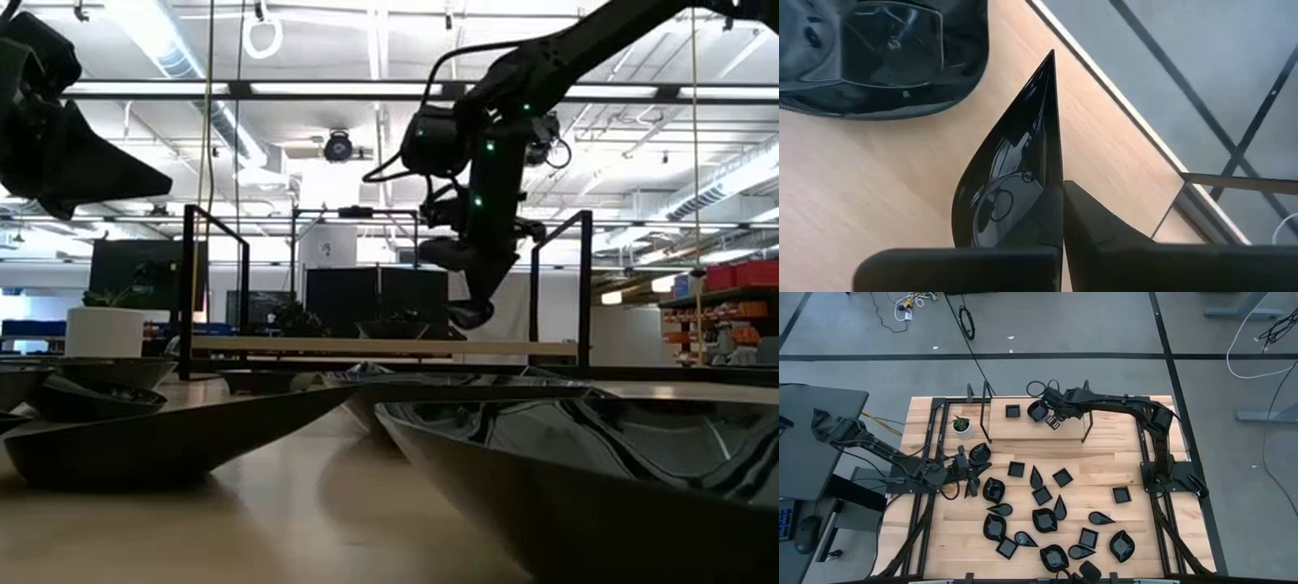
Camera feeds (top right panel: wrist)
The rounded plate at (881, 52) closer than 0.2 metres to the lens? Answer yes or no. Yes.
How far back from the lens is the teardrop plate at (1010, 182)? Answer in a sentence. Measured from the camera, the teardrop plate at (1010, 182) is 0.111 metres away.
Give the depth of pixel (1039, 215) relative to the camera. Tell me briefly. Measured from the camera, pixel (1039, 215) is 0.074 metres away.
Find the distance between the teardrop plate at (1010, 182) and the rounded plate at (881, 52). Answer in a sentence. The 3D distance between the teardrop plate at (1010, 182) and the rounded plate at (881, 52) comes to 0.080 metres.
